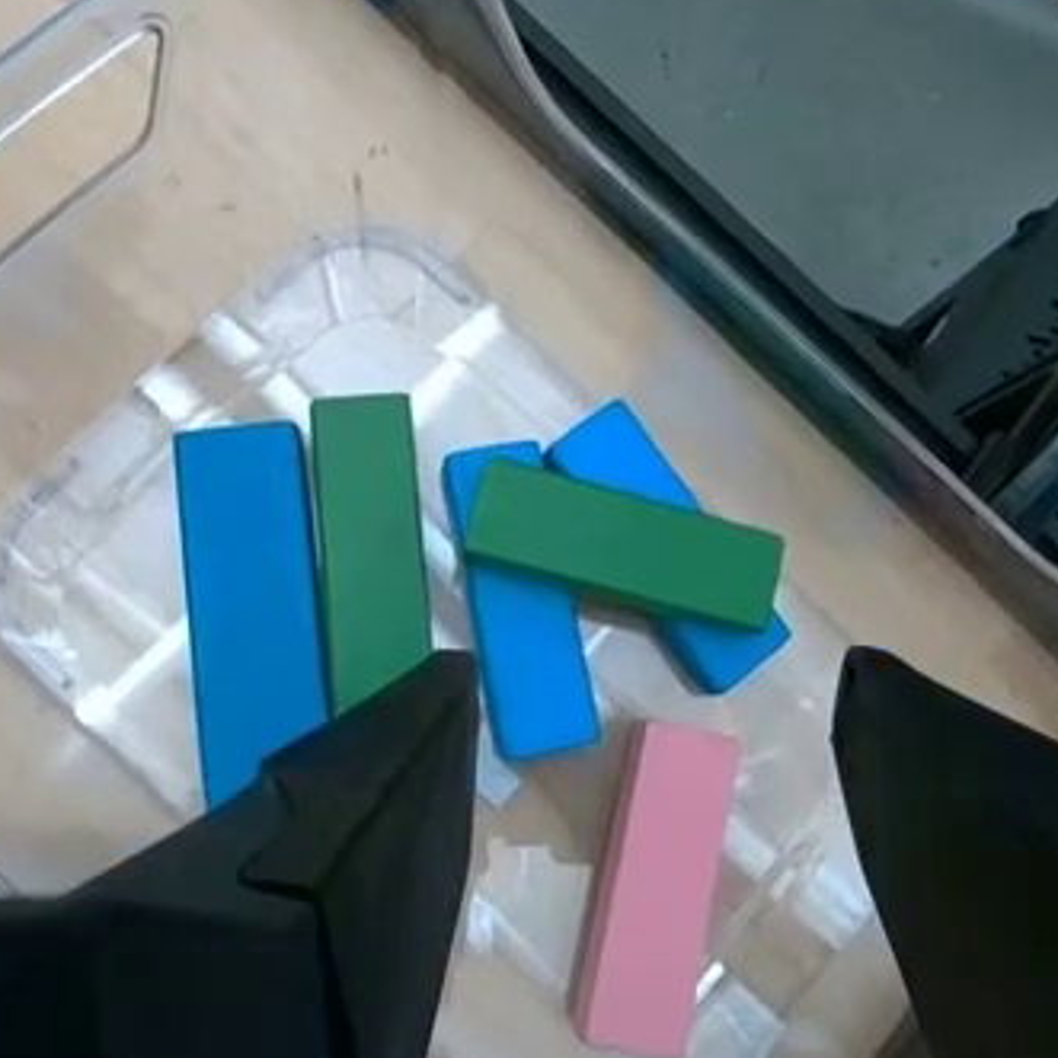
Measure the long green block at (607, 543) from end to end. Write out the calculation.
Real size ≈ 7.3 cm
Edge pixels: (473, 508), (773, 588)
Size in the image = sqrt((773 - 473)^2 + (588 - 508)^2) = 310 px
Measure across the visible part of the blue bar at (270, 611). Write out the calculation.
Real size ≈ 2.9 cm
Edge pixels: (190, 619), (317, 607)
Size in the image = sqrt((317 - 190)^2 + (619 - 607)^2) = 128 px
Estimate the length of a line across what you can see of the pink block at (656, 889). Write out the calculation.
Real size ≈ 2.7 cm
Edge pixels: (602, 879), (712, 900)
Size in the image = sqrt((712 - 602)^2 + (900 - 879)^2) = 112 px
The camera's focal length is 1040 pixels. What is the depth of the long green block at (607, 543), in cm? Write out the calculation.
Depth = focal length * real size / size in the image = 1040 * 7.3 / 310 = 24.5 cm
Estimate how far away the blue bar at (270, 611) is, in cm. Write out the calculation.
Depth = focal length * real size / size in the image = 1040 * 2.9 / 128 = 23.6 cm
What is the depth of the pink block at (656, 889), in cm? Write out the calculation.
Depth = focal length * real size / size in the image = 1040 * 2.7 / 112 = 25.1 cm
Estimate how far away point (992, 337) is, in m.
0.616
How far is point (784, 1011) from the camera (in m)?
0.258
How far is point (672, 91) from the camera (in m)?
1.213
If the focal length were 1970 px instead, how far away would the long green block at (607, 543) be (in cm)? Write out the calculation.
Depth = focal length * real size / size in the image = 1970 * 7.3 / 310 = 46.4 cm
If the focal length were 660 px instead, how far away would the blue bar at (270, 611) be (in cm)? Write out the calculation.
Depth = focal length * real size / size in the image = 660 * 2.9 / 128 = 15.0 cm
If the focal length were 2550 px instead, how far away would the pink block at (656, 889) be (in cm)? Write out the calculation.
Depth = focal length * real size / size in the image = 2550 * 2.7 / 112 = 61.5 cm
